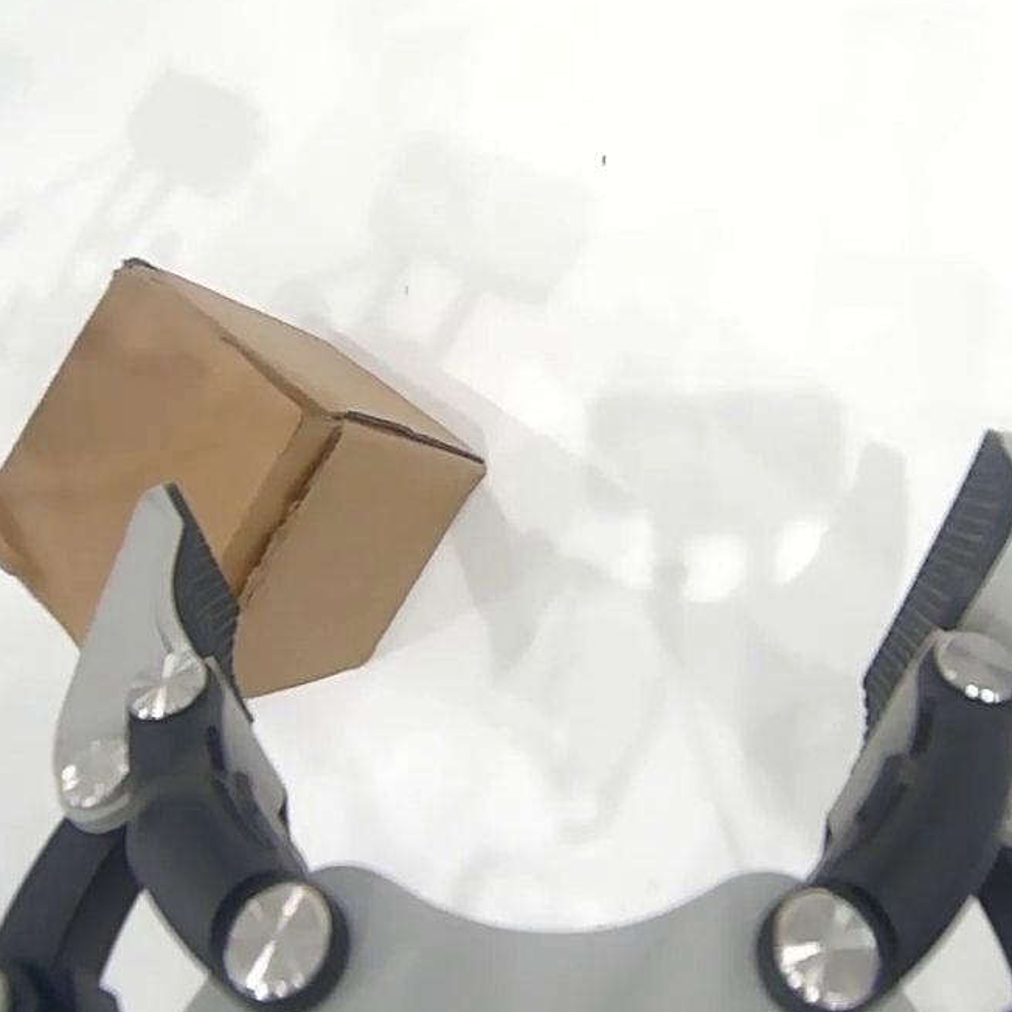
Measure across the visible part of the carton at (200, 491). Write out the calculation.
Real span ≈ 11.4 cm
Opposite edges: (45, 391), (395, 616)
Apparent span = sqrt((395 - 45)^2 + (616 - 391)^2) = 416 px
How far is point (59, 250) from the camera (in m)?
0.304
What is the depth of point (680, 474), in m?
0.217
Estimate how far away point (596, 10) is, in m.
0.247
